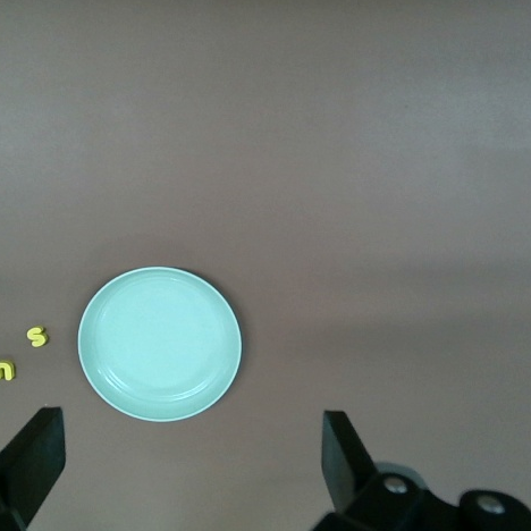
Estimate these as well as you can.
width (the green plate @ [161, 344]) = 200 millimeters
